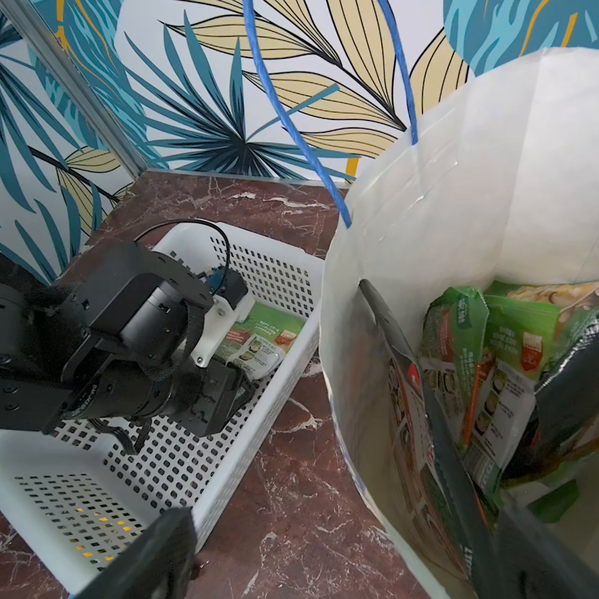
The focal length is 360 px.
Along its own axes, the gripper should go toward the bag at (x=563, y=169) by 17.3 cm to the right and 5.8 cm up.
